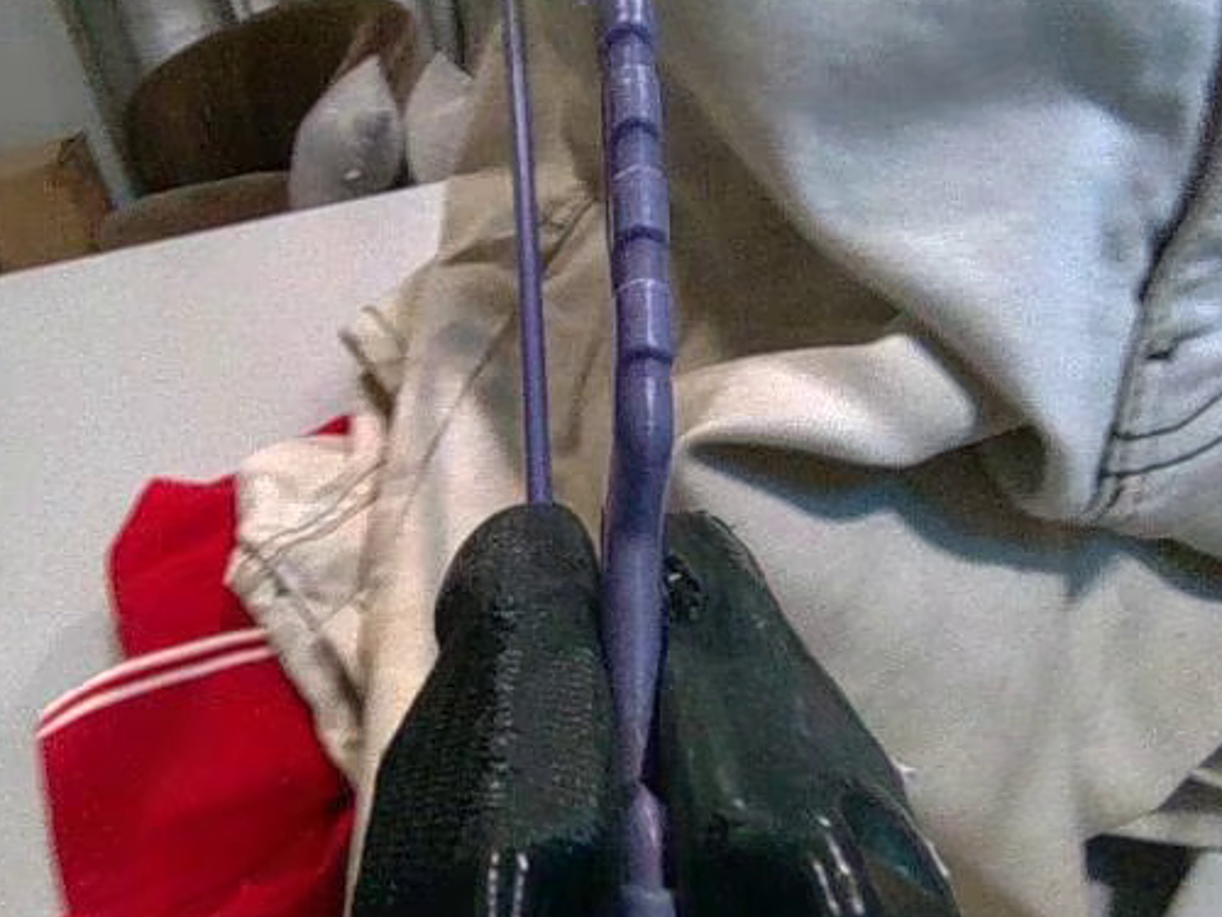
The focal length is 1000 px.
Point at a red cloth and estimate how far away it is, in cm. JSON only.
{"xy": [196, 793], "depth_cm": 23.2}
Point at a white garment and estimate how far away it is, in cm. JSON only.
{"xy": [939, 101], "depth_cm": 13.1}
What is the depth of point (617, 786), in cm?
6.1
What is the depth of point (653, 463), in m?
0.084
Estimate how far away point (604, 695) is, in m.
0.067
